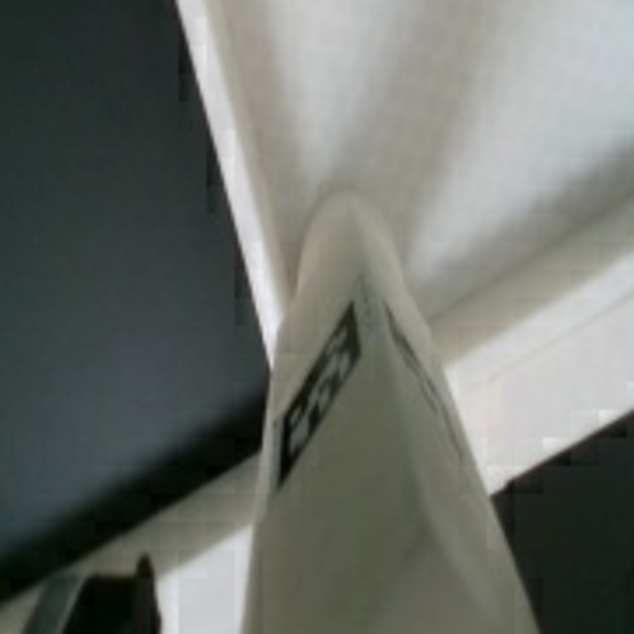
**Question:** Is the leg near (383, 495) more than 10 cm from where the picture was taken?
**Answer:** Nope

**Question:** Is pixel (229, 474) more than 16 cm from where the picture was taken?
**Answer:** Yep

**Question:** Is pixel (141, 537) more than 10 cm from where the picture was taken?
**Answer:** Yep

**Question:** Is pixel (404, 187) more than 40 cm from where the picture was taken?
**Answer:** Nope

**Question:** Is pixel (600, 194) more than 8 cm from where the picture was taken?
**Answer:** Yep

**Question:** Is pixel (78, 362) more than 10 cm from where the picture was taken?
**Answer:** Yep

